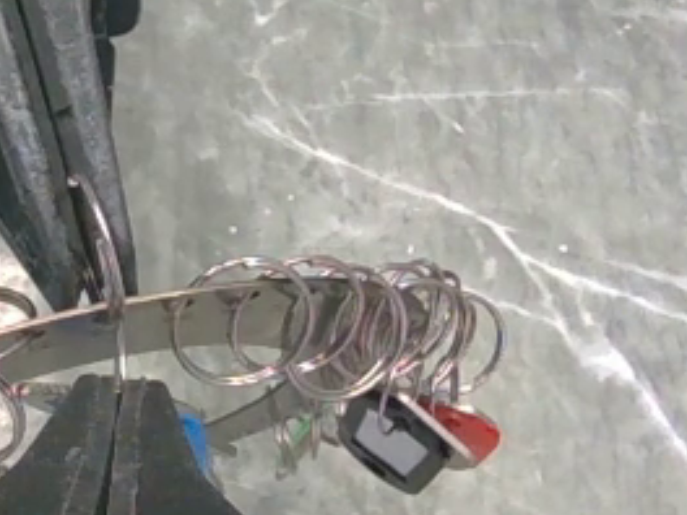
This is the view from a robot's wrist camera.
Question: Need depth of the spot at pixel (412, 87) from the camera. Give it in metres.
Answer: Around 0.470 meters.

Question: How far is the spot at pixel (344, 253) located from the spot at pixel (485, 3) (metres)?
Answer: It's about 0.125 meters.

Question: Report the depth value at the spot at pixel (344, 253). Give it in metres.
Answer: Somewhere near 0.444 meters.

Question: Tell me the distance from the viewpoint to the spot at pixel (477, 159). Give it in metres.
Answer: About 0.461 meters.

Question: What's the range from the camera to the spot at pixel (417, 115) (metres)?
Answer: 0.466 meters.

